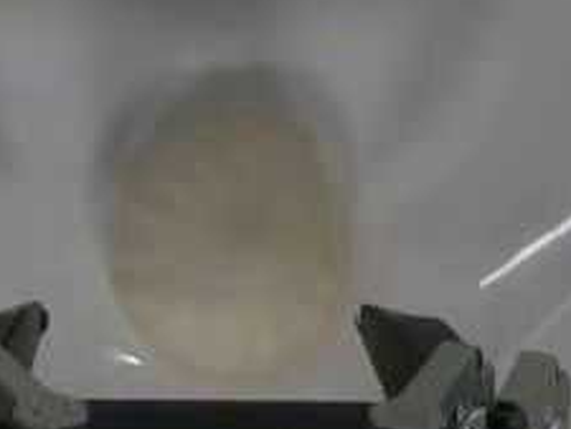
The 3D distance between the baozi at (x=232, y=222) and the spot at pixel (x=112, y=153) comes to 4.7 centimetres.
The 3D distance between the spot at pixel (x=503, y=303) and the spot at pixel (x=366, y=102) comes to 8.8 centimetres.
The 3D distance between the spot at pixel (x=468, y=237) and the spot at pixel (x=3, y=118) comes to 16.7 centimetres.
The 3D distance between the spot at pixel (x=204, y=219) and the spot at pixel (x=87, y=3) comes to 8.2 centimetres.
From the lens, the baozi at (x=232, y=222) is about 28.4 centimetres away.
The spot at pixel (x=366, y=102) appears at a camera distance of 29.0 centimetres.
